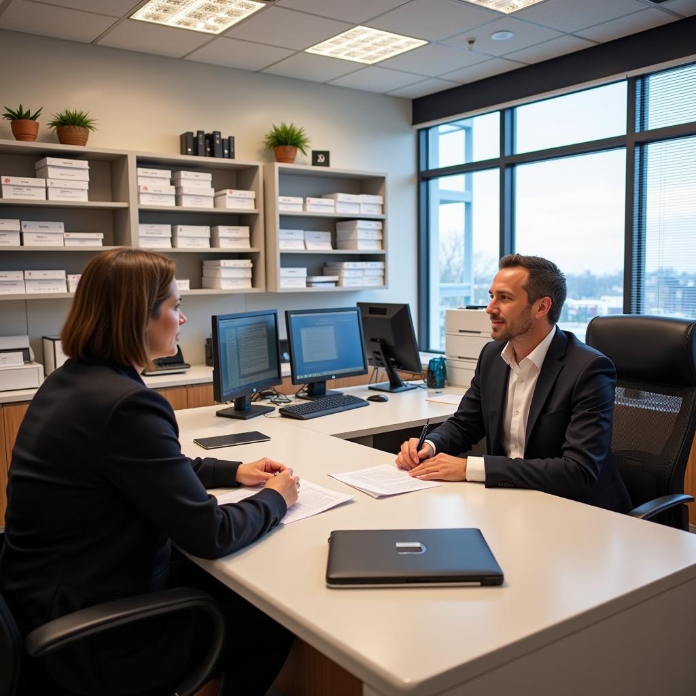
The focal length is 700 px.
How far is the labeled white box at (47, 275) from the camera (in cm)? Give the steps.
Endpoints: (24, 275), (66, 274)
Actual size ≈ 23.3 cm
Apparent size = √((66 - 24)² + (275 - 274)²) = 42 px
Depth = focal length · actual size / apparent size = 700 · 23.3 / 42 = 388.3 cm
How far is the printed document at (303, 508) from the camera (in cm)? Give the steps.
Endpoints: (216, 496), (352, 498)
Actual size ≈ 35.5 cm
Apparent size = √((352 - 216)² + (498 - 496)²) = 136 px
Depth = focal length · actual size / apparent size = 700 · 35.5 / 136 = 182.7 cm
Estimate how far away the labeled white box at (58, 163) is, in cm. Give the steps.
Endpoints: (35, 163), (88, 163)
Actual size ≈ 30.0 cm
Apparent size = 88 - 35 = 53 px
Depth = focal length · actual size / apparent size = 700 · 30.0 / 53 = 396.2 cm
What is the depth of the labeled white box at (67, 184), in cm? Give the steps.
Endpoints: (46, 183), (88, 185)
Actual size ≈ 23.8 cm
Apparent size = √((88 - 46)² + (185 - 183)²) = 42 px
Depth = focal length · actual size / apparent size = 700 · 23.8 / 42 = 396.7 cm
